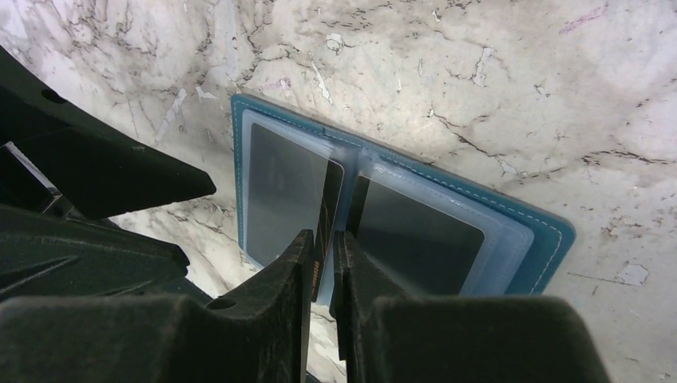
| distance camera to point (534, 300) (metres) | 0.034 |
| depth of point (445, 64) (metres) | 0.116 |
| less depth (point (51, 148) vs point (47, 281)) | point (47, 281) |
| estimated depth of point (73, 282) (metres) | 0.124 |
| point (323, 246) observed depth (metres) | 0.166 |
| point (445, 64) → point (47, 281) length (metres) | 0.158 |
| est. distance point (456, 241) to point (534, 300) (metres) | 0.094 |
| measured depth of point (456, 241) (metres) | 0.125 |
